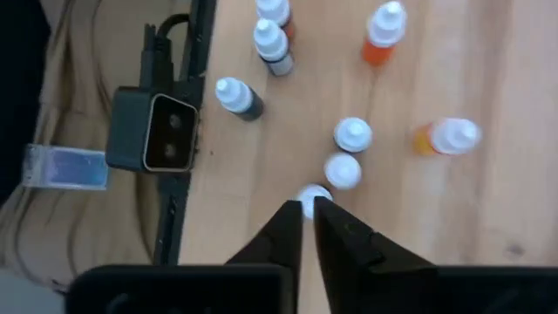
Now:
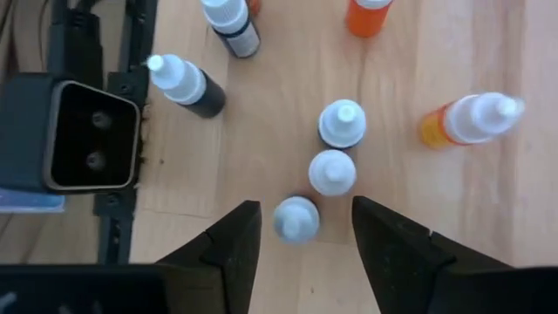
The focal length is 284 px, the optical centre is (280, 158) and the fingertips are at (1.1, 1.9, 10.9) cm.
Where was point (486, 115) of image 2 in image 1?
[455, 135]
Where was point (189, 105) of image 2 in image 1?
[238, 113]
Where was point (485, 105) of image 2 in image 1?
[455, 128]
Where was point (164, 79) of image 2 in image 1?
[225, 96]
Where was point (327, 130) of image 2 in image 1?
[341, 138]
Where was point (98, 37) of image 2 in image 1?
[170, 56]
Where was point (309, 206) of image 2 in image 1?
[325, 193]
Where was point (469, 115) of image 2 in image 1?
[445, 134]
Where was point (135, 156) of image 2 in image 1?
[193, 148]
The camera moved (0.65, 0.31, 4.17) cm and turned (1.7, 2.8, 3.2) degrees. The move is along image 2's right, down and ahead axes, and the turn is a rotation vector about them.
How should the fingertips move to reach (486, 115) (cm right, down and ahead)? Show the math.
Same point in image 1: (455, 135)
Lens distortion: small
Without the rotation = (455, 135) rotated by (-1.7, -2.8, -3.2) degrees = (435, 135)
Shift in x = 435 - 486 = -51 px
Pixels from centre = 435 - 280 = 155 px
Depth = (focal length · move right - pixels from centre · move ahead) / shift = (284 · 0.65 - 155 · 4.17) / (-51) = (184.6 - 646.35) / (-51) = -461.75 / (-51) = 9.1 cm
Right of the camera = (x - centre x) · depth / focal length = (486 - 280) · 9.1 / 284 = 6.6 cm
Down from the camera = (y - centre y) · depth / focal length = (115 - 158) · 9.1 / 284 = -1.4 cm
Offset = (right, down, depth) - fingertips = (6.6, -1.4, 9.1) - (1.1, 1.9, 10.9) = (5.5, -3.3, -1.8) cm
Between the fingers? no
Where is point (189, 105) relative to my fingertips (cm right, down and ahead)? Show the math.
Same point in image 1: (238, 113)
Lens distortion: small
Without the rotation = (238, 113) rotated by (-1.7, -2.8, -3.2) degrees = (222, 124)
Shift in x = 222 - 189 = 33 px
Pixels from centre = 222 - 280 = -58 px
Depth = (focal length · move right - pixels from centre · move ahead) / shift = (284 · 0.65 - (-58) · 4.17) / 33 = (184.6 - (-241.86)) / 33 = 426.46 / 33 = 12.9 cm
Right of the camera = (x - centre x) · depth / focal length = (189 - 280) · 12.9 / 284 = -4.1 cm
Down from the camera = (y - centre y) · depth / focal length = (105 - 158) · 12.9 / 284 = -2.4 cm
Offset = (right, down, depth) - fingertips = (-4.1, -2.4, 12.9) - (1.1, 1.9, 10.9) = (-5.2, -4.3, 2.0) cm
Between the fingers? no
